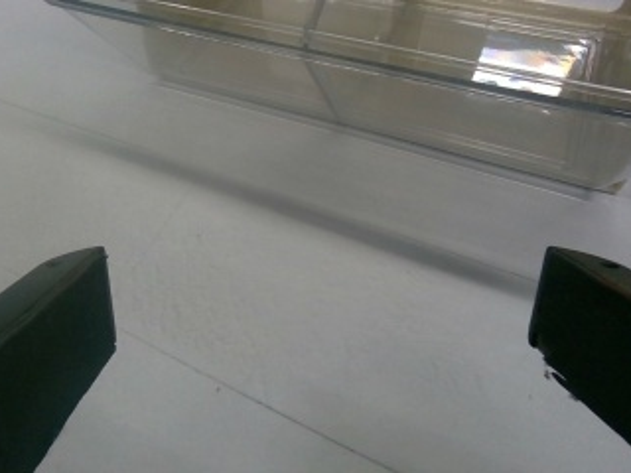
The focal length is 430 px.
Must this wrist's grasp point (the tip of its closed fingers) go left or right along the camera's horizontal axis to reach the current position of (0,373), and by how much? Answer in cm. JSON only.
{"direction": "left", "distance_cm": 4.2}

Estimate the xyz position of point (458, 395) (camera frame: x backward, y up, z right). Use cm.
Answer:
(-16.1, -5.8, 5.2)

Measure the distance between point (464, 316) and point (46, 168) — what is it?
0.762ft

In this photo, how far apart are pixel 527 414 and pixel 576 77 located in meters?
0.19

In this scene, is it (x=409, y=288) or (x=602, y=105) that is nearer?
(x=602, y=105)

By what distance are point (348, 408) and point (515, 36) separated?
236 mm

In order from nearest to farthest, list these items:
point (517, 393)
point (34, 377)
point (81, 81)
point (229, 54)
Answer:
point (34, 377) → point (517, 393) → point (229, 54) → point (81, 81)

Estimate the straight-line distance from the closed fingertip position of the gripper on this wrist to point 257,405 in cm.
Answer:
7.8

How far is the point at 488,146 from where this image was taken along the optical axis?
0.22m

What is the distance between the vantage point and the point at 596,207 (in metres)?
0.20

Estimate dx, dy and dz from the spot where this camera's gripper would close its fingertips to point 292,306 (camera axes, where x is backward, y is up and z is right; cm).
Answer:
(-7.0, -2.1, -1.0)

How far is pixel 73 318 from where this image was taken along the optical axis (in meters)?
0.07

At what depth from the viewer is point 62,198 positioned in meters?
0.22

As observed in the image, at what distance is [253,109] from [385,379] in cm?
16.5

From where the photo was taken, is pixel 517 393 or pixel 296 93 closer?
pixel 517 393

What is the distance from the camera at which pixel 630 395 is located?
0.07 meters

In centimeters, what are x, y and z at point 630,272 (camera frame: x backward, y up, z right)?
(-8.2, -0.7, 5.7)

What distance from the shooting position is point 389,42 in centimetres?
26.8

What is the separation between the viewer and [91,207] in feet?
0.71

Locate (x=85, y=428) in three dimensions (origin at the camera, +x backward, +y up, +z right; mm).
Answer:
(-159, -75, -90)

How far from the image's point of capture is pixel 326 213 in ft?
0.68

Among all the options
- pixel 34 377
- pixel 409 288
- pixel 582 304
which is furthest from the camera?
pixel 409 288

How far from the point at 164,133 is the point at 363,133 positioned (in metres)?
0.11

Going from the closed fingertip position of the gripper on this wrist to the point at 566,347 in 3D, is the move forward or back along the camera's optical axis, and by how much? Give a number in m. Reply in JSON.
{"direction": "back", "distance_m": 0.025}

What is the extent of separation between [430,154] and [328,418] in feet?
0.45

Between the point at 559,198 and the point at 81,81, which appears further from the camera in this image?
the point at 81,81

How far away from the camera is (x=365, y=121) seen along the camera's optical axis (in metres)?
0.23
